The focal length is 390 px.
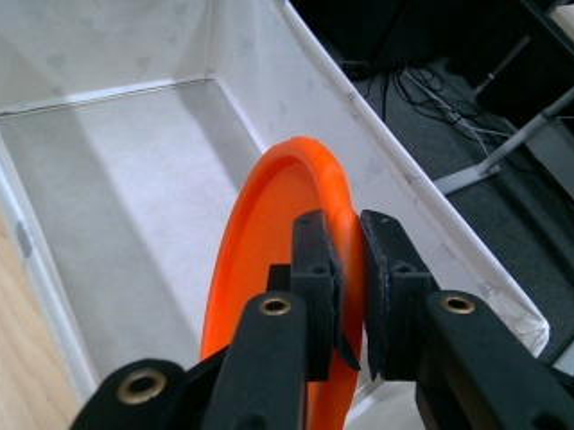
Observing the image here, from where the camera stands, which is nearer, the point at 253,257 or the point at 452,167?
the point at 253,257

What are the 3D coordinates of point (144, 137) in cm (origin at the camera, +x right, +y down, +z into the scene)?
(-16.8, -9.3, 47.3)

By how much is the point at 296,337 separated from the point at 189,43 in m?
0.500

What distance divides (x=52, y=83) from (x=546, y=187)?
1.991m

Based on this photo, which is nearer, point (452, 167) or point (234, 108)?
point (234, 108)

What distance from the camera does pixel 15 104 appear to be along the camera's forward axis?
436 mm

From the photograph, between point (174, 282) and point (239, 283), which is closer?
point (239, 283)

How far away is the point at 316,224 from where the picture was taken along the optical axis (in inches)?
4.11

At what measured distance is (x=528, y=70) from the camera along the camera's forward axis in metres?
1.651

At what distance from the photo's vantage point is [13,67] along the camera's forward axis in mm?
402

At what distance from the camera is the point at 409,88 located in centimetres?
179.9

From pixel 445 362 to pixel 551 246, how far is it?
1888 mm

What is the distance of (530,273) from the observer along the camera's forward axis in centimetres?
148.5

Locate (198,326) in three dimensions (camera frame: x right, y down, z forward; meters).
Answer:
(-0.087, 0.110, 0.390)

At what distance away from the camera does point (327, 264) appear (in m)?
0.082

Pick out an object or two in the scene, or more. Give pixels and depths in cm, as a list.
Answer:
- plate [278,242]: 20.1 cm

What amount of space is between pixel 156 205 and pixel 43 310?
24.6cm

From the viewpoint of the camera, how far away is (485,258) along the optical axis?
298 mm
